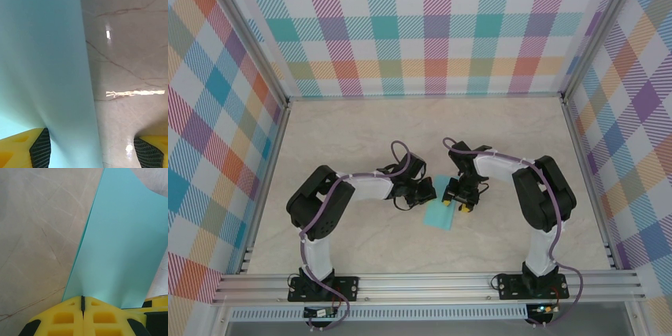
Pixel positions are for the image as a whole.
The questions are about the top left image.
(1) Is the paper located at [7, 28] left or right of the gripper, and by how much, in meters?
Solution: left: 0.027 meters
